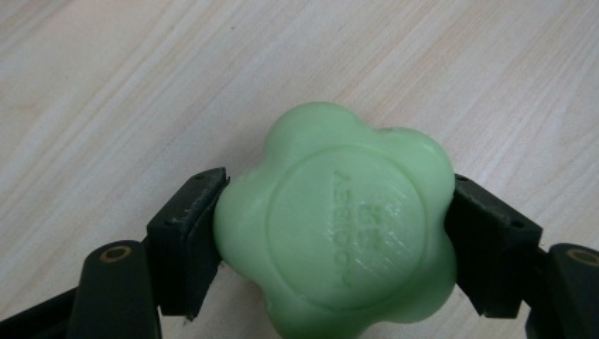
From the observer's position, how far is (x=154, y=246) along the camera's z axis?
6.7 centimetres

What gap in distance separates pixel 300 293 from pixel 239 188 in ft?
0.093

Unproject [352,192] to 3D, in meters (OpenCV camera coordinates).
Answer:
(0.012, 0.005, 0.069)

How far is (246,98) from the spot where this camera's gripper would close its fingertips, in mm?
50

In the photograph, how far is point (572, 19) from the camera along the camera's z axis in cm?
13.3

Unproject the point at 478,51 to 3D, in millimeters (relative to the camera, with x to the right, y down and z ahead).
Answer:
(77, -51, 131)

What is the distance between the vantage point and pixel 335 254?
0.230 feet

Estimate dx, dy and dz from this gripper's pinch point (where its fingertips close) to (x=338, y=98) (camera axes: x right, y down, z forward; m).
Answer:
(0.006, -0.037, 0.014)

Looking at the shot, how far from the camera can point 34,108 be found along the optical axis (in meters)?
0.124

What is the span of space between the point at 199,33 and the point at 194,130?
0.042 m

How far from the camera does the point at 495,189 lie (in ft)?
0.411

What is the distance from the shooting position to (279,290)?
0.072m

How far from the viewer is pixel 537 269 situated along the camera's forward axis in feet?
0.217

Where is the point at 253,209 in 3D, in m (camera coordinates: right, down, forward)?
(-0.011, 0.009, 0.071)

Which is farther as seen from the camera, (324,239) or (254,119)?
(254,119)

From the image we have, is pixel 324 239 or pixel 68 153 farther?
pixel 68 153

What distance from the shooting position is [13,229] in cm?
11.9

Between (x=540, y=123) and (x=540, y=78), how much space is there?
2.0cm

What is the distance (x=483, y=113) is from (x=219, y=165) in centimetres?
11.2

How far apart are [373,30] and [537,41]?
7.2 cm

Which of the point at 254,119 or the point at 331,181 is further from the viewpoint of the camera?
the point at 254,119

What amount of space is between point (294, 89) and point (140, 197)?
7.5 centimetres

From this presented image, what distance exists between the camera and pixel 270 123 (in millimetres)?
125

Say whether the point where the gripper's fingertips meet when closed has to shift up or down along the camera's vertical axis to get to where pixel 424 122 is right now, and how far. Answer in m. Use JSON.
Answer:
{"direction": "up", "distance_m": 0.027}

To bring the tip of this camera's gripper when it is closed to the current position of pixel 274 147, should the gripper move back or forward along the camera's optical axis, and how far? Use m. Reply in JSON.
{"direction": "back", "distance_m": 0.040}
